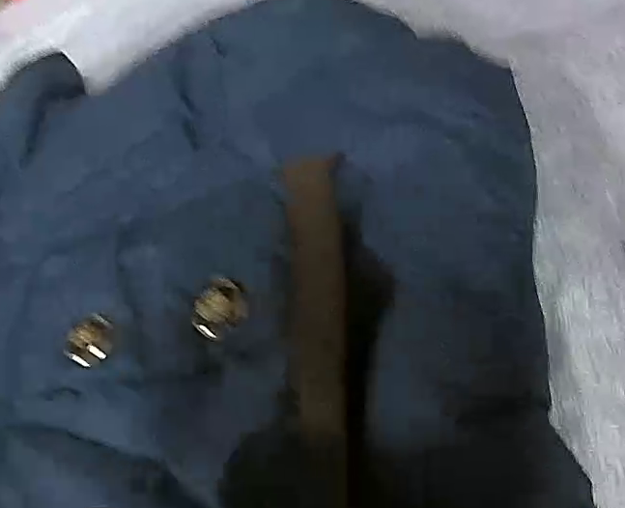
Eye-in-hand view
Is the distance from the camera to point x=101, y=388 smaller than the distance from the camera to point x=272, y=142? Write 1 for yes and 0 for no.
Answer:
1
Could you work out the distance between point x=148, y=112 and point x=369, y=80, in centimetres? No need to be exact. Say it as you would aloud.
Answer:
Eleven centimetres
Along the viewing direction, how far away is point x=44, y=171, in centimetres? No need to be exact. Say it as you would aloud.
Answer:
Twenty-six centimetres
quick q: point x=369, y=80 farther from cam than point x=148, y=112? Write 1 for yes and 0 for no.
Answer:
0
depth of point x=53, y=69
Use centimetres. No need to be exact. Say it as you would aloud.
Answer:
Thirty centimetres
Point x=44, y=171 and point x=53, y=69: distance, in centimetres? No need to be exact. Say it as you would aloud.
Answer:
Eight centimetres
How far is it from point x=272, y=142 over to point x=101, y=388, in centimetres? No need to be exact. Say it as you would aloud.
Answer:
Nine centimetres
